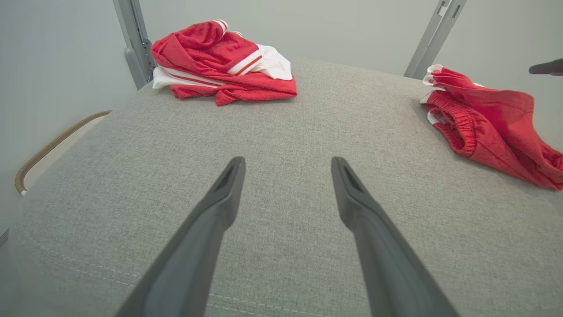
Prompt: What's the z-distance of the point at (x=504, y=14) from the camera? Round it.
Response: ~0.58 m

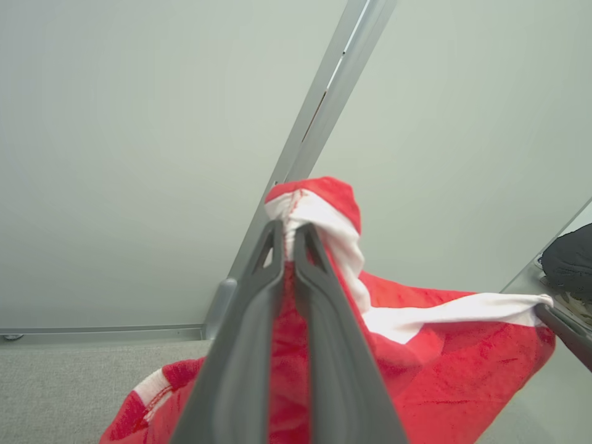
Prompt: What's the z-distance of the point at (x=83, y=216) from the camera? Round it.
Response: ~0.49 m

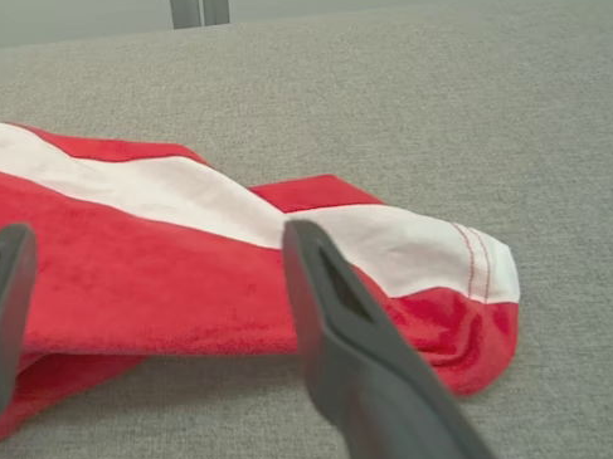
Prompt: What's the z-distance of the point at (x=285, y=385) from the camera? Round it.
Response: ~0.23 m

